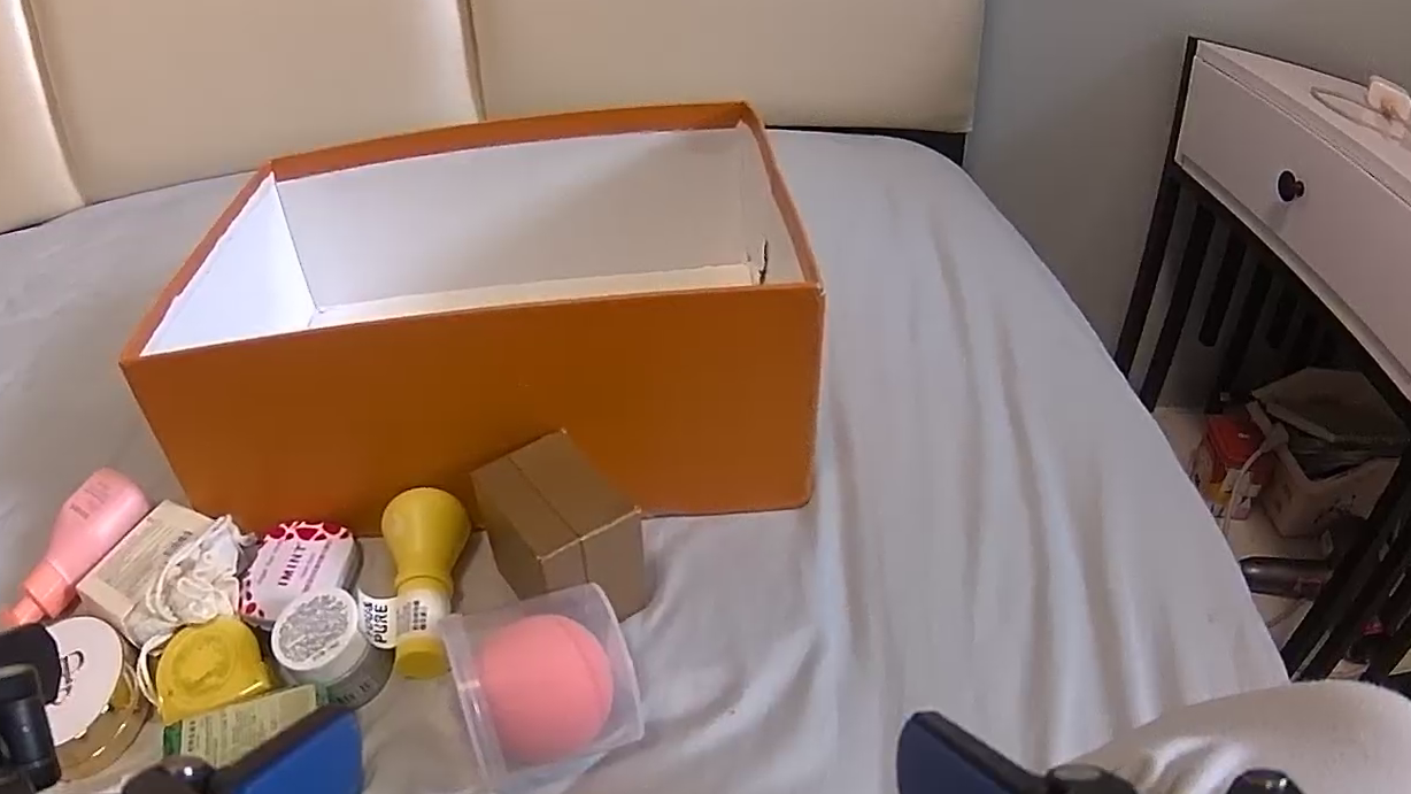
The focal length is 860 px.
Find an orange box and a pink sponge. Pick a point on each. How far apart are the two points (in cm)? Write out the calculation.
Orange box: pixel (315, 369), depth ≈ 31.6 cm
Pink sponge: pixel (545, 675), depth ≈ 27.0 cm
Offset across the image ≈ 14.4 cm
Depth offset = 31.6 - 27.0 = 4.6 cm
Distance = √(offset across the image² + depth offset²) = √(14.4² + 4.6²) = 15.1 cm
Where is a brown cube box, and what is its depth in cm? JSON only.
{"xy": [558, 524], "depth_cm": 30.8}
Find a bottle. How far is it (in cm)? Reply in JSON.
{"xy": [105, 509], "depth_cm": 36.5}
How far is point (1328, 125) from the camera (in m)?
0.476
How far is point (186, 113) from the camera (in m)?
0.683
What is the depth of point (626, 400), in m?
0.333
